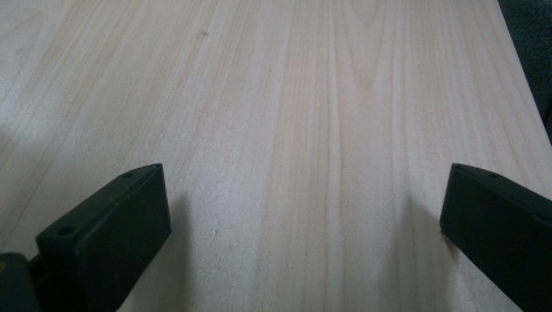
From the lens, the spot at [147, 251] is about 7.3 cm away.
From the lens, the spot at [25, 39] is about 13.7 cm away.
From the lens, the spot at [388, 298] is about 8.7 cm away.
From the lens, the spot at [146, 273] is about 8.9 cm away.
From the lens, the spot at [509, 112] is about 12.0 cm away.
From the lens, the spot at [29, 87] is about 12.3 cm away.
